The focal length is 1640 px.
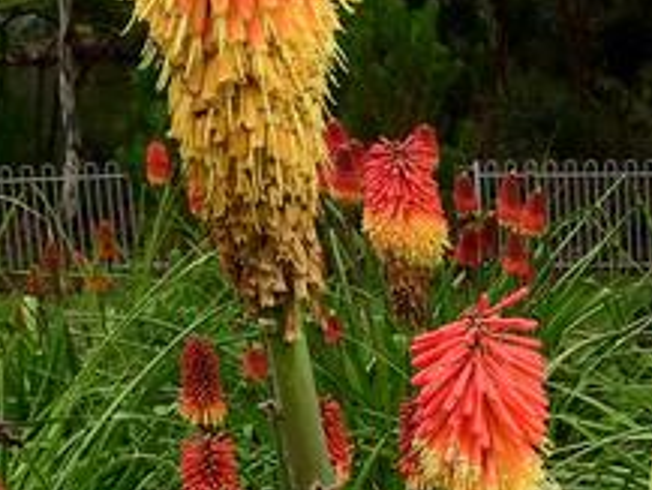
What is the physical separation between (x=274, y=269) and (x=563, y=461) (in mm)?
3107

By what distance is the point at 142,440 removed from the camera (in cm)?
463

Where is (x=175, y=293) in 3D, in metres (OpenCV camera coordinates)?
(-0.53, 0.17, 5.79)

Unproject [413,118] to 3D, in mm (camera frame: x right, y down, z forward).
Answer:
(800, -1170, 15224)

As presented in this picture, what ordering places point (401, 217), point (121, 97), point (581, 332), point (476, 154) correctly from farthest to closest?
1. point (121, 97)
2. point (476, 154)
3. point (581, 332)
4. point (401, 217)

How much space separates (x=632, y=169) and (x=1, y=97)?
9489 mm

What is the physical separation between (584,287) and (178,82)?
483cm

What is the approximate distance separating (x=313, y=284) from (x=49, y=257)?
160 inches

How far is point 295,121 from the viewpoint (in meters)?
1.53

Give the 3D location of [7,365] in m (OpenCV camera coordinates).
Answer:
(-1.01, 0.38, 5.16)

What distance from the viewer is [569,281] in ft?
18.5

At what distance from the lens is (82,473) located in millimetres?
4311

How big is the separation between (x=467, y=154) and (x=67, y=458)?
464 inches

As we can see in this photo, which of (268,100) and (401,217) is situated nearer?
(268,100)

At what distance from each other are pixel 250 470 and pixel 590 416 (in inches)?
50.4

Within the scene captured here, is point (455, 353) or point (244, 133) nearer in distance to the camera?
point (244, 133)

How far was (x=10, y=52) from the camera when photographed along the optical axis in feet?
82.9

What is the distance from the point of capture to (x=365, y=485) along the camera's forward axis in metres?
4.47

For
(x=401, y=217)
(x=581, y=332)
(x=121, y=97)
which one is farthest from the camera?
(x=121, y=97)

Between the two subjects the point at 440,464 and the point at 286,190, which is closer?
the point at 286,190

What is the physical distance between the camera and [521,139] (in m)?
19.6

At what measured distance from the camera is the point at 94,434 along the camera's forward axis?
4395 millimetres

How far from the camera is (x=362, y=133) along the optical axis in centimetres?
1502
